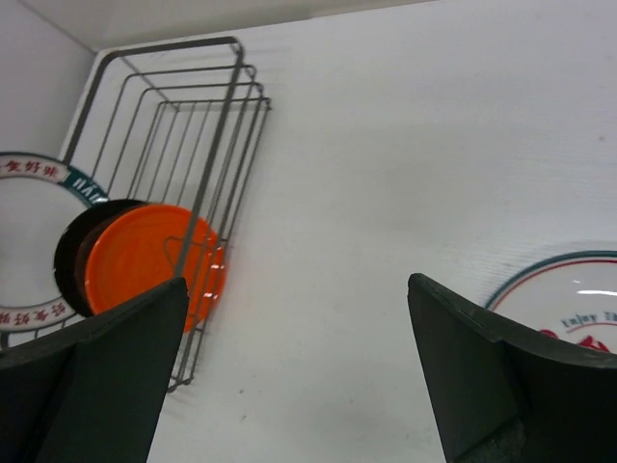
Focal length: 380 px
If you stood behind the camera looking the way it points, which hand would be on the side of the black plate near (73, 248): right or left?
left
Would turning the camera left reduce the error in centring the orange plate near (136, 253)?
yes
